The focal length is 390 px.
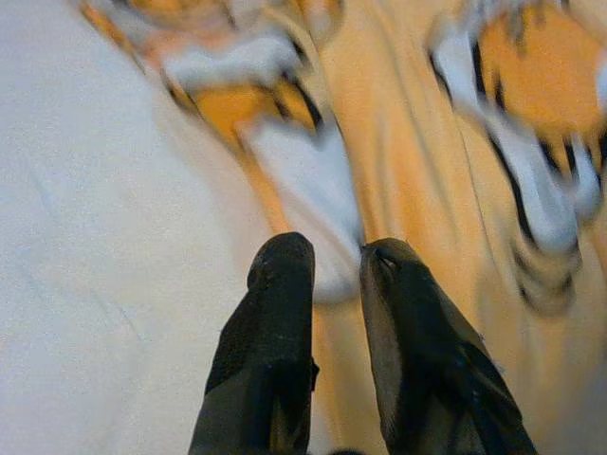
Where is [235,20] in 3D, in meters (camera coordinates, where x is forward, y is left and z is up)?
(0.246, 0.044, 0.133)

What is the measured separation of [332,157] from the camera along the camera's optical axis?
212mm

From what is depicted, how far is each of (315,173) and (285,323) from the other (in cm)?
15.1

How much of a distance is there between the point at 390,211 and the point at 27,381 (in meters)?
0.200

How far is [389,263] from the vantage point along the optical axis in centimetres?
8.3

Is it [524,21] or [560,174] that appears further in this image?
[524,21]

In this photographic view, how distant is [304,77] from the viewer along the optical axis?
22.9cm

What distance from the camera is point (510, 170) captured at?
0.220 metres

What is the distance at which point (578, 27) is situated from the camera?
0.864 feet

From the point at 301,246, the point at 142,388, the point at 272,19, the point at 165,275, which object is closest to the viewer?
the point at 301,246

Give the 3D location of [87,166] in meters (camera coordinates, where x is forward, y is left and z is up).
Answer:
(0.262, 0.148, 0.042)

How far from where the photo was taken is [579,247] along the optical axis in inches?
8.49

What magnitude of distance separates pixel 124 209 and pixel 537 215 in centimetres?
24.4

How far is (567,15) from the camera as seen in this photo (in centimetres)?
26.8

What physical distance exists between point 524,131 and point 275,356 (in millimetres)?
233

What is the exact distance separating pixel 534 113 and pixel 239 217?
0.191 metres

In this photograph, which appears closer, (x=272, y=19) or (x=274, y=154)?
(x=274, y=154)

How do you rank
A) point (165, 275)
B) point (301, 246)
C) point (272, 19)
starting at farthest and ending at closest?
point (272, 19) → point (165, 275) → point (301, 246)

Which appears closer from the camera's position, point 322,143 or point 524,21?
point 322,143

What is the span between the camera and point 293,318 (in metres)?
0.067

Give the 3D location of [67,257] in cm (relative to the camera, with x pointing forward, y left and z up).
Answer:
(22.5, 13.9, -1.7)

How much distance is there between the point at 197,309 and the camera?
8.06 inches

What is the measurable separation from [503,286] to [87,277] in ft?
0.747
